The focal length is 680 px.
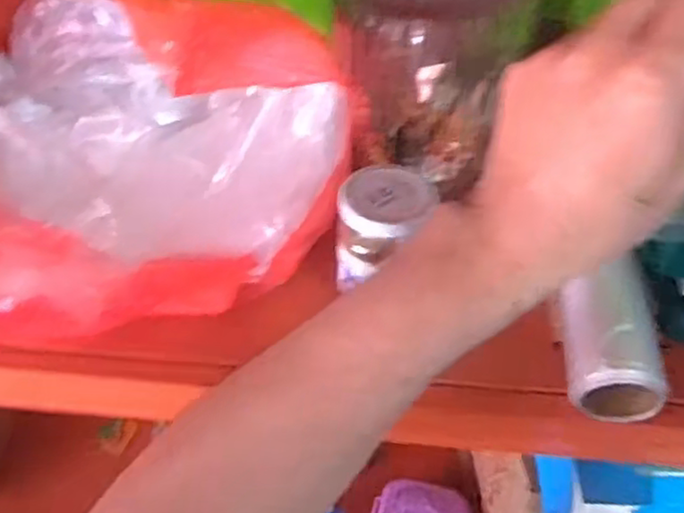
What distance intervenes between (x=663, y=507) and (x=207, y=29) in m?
0.396

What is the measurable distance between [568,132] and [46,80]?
13.78 inches

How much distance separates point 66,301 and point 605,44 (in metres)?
0.311

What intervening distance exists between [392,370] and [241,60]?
0.601 ft

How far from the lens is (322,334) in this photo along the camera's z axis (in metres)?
0.302

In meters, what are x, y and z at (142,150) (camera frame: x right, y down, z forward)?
(-0.134, -0.072, 0.451)

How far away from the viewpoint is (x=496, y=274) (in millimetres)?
273

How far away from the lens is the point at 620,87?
24.7 centimetres

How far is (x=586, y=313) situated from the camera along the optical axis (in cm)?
39.6

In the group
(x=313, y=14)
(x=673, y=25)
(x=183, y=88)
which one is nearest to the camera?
(x=673, y=25)

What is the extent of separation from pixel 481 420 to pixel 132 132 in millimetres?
300

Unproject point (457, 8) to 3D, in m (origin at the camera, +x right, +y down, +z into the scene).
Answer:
(0.073, -0.158, 0.422)

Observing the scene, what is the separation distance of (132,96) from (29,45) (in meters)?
0.075

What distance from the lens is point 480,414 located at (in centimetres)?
44.5

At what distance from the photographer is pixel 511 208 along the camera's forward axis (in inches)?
10.71

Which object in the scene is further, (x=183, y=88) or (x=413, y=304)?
(x=183, y=88)

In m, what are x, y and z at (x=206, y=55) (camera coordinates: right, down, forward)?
(-0.069, -0.102, 0.336)

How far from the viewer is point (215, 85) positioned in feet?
1.148

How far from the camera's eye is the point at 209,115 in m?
0.472

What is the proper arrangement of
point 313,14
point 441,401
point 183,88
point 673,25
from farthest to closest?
point 441,401 → point 313,14 → point 183,88 → point 673,25

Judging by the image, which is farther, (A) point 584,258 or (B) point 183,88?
(B) point 183,88

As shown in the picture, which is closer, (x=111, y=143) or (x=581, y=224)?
(x=581, y=224)

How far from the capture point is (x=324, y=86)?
0.399 meters
